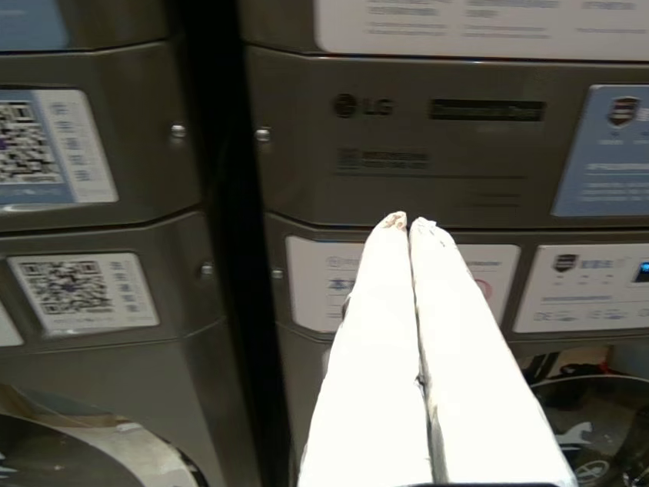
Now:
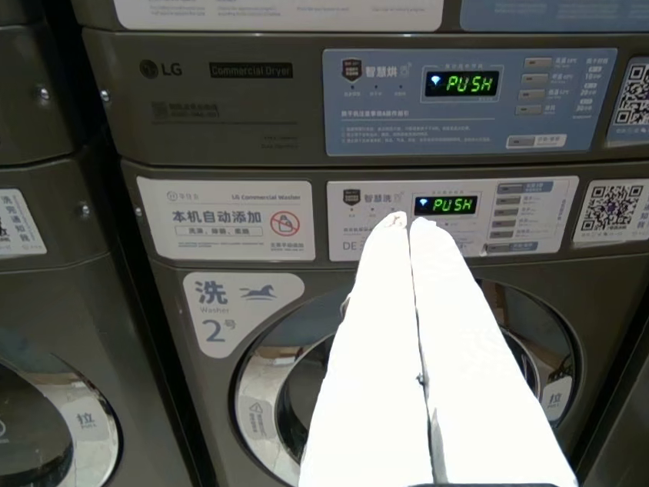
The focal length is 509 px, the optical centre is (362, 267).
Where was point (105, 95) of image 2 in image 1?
[264, 135]
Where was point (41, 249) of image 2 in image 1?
[151, 321]
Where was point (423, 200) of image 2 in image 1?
[647, 265]
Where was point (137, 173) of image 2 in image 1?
[289, 232]
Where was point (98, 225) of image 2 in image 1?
[218, 288]
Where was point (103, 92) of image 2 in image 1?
[261, 131]
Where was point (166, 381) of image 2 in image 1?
[265, 445]
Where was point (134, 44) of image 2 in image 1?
[333, 72]
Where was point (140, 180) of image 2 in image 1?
[292, 240]
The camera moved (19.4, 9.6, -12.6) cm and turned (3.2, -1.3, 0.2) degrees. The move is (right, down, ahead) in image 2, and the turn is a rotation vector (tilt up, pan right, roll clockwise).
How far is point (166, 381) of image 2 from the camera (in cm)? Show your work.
Match in image 1: (265, 445)
Lens distortion: small
With the camera's turn undone = (265, 445) rotated by (-3.2, 1.3, -0.2) degrees = (276, 477)
Shift in x = 276 - 166 = 110 px
Pixels from centre = 276 - 362 = -86 px
Depth = (focal length * move right - pixels from centre * move ahead) / shift = (509 * 19.4 - (-86) * (-12.6)) / 110 = (9874.6 - 1083.6) / 110 = 8791 / 110 = 79.9 cm
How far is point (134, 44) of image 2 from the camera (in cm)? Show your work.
Match in image 1: (333, 72)
Lens distortion: small
With the camera's turn undone = (333, 72) rotated by (-3.2, 1.3, -0.2) degrees = (344, 104)
Shift in x = 344 - 134 = 210 px
Pixels from centre = 344 - 362 = -18 px
Depth = (focal length * move right - pixels from centre * move ahead) / shift = (509 * 19.4 - (-18) * (-12.6)) / 210 = (9874.6 - 226.8) / 210 = 9647.8 / 210 = 45.9 cm
